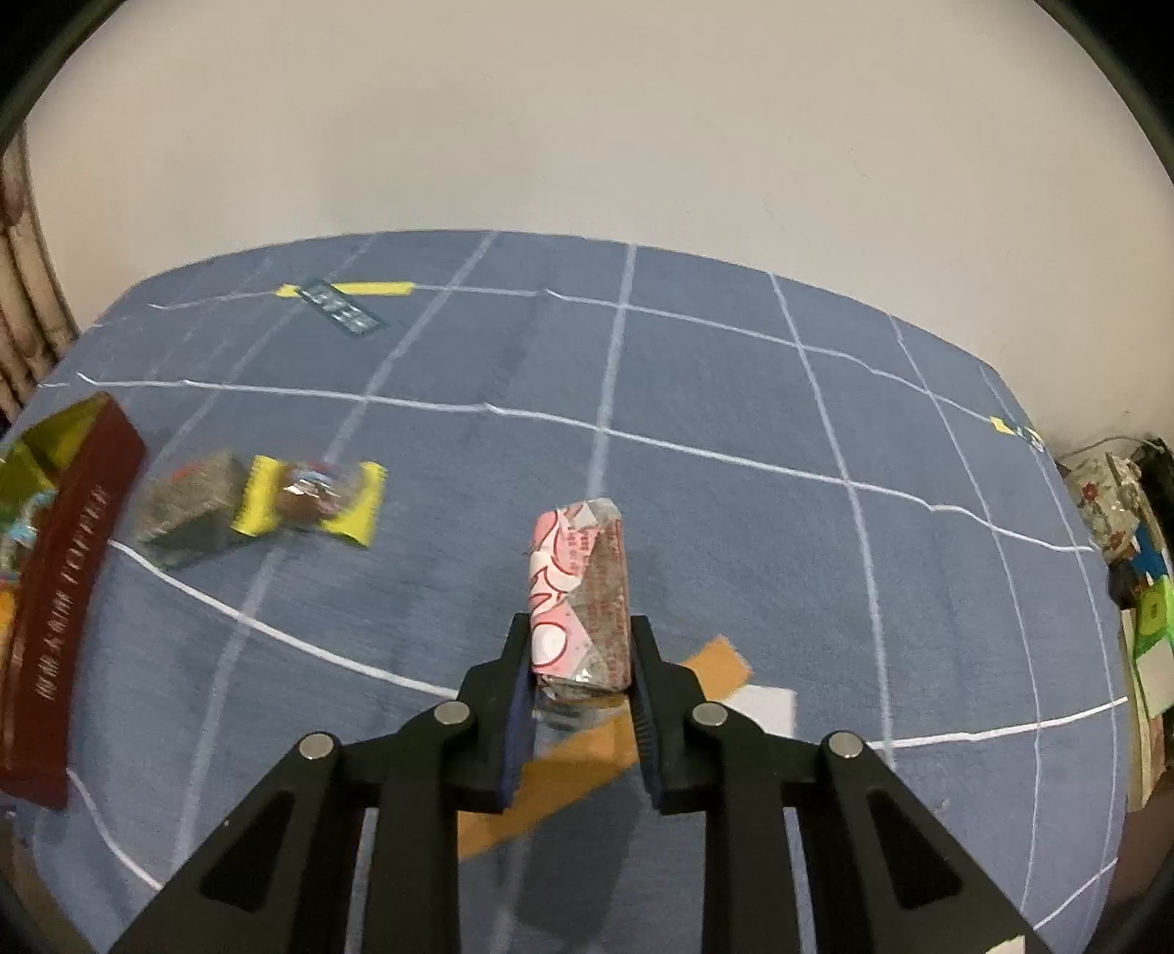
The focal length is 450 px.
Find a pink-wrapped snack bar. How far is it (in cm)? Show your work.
Pixel: (580, 637)
Edges: (530, 603), (628, 600)
Span in pixels = √((628 - 530)² + (603 - 600)²) = 98 px
Actual span ≈ 2.3 cm
Depth = focal length · actual span / span in pixels = 450 · 2.3 / 98 = 10.6 cm
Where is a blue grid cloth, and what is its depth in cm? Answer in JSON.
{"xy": [821, 494], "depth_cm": 19.0}
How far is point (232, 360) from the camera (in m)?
0.23
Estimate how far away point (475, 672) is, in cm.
8.9
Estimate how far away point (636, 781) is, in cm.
11.8
